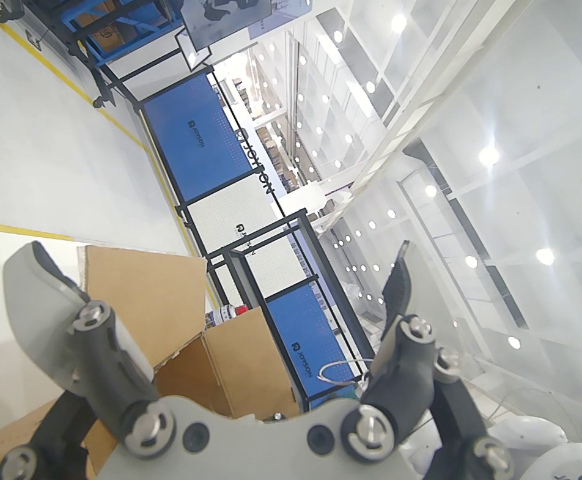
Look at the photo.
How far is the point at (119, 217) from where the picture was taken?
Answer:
2.01 m
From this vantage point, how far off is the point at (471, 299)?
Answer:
6.59 m
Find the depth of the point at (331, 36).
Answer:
5.66 m
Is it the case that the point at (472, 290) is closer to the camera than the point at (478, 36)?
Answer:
no
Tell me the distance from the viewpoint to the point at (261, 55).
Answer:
5.76 m
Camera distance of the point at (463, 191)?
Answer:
5.72 m
